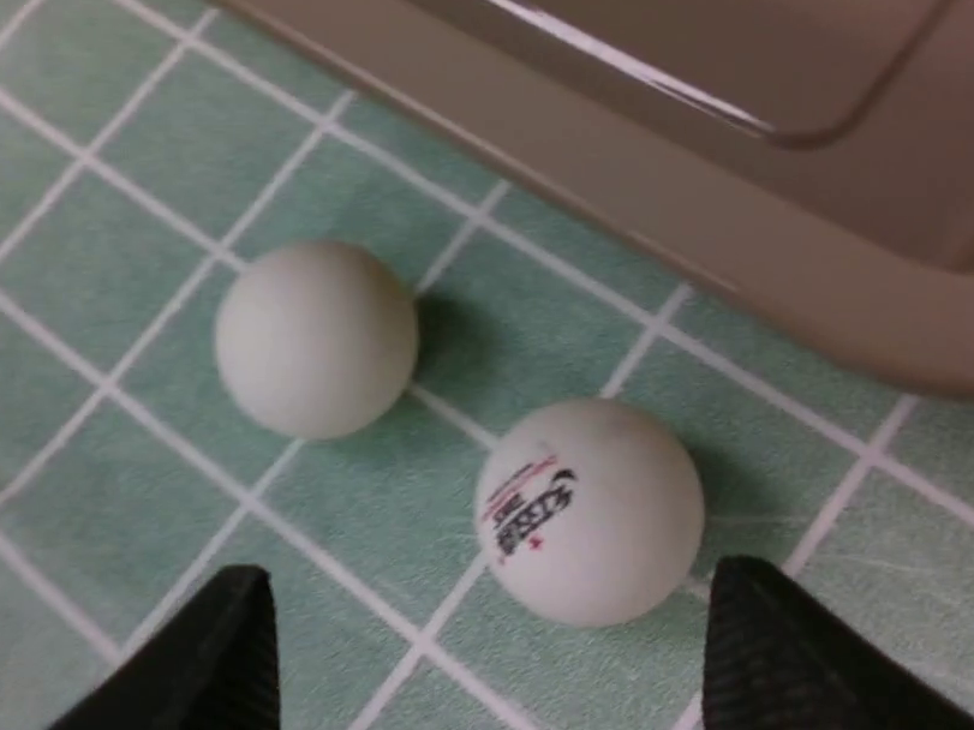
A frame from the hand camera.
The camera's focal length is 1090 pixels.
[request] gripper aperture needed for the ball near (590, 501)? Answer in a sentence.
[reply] The real width of the ball near (590, 501) is roughly 3.9 centimeters.
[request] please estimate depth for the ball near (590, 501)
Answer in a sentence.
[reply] The ball near (590, 501) has a depth from the camera of 17.5 centimeters.
